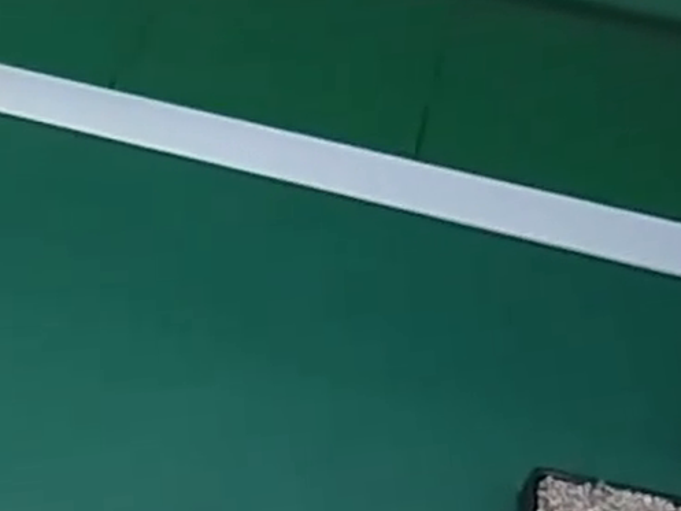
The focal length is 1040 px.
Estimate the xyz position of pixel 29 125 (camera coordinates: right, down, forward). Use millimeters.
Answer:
(-169, -71, 558)

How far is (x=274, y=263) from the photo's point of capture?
1.786 ft

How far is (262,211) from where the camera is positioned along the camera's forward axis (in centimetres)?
54.9

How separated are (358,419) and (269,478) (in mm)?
54

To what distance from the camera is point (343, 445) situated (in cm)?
52.0

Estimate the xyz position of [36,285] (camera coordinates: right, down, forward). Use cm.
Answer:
(-16.2, 1.5, 55.5)

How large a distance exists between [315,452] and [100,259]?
15.4 cm

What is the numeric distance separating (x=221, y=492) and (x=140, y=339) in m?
0.09

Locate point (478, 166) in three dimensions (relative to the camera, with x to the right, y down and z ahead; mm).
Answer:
(219, -144, 1653)

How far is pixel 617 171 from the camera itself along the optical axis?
1.55 meters

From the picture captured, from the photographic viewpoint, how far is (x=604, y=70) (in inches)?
58.05

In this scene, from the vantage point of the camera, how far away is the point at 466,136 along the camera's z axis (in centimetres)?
164.9

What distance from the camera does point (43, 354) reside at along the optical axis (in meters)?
0.55

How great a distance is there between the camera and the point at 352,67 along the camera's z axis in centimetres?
122.5

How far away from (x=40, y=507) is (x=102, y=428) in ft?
0.16

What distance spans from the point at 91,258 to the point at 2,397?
84 mm

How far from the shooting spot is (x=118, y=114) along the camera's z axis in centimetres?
60.0

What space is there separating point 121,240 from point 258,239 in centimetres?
7.6
